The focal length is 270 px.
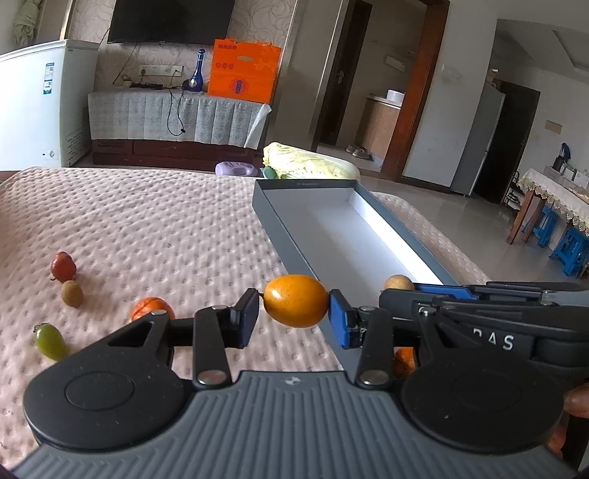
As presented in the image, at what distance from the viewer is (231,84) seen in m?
1.508

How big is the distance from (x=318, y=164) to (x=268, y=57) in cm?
132.7

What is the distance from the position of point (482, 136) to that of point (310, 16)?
2444mm

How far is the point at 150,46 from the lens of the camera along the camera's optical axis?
150.8 cm

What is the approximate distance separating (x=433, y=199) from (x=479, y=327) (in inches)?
115.33

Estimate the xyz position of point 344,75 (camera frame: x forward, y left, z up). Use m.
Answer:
(3.094, -0.651, 1.998)

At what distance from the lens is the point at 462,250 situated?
1.792 meters

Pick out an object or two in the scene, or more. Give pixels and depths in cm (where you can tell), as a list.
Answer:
- tan fruit [72, 293]: 18.9 cm
- green tomato [50, 341]
- red fruit [63, 266]: 20.6 cm
- cabbage [305, 162]: 50.1 cm
- covered cabinet [173, 117]: 150.9 cm
- tangerine [150, 308]

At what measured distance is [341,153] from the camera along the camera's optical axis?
125.72 inches

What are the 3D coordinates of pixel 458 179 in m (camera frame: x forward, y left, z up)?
(2.926, -2.042, 0.633)

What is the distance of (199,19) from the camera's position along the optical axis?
57.07 inches

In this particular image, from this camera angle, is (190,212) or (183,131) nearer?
(190,212)

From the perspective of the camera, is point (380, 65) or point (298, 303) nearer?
point (298, 303)

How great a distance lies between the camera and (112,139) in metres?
1.472

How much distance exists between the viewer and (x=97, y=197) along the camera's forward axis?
1.189ft

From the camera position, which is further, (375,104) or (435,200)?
(375,104)

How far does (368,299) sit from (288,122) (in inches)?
80.75

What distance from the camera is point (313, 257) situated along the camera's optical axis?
0.319 m
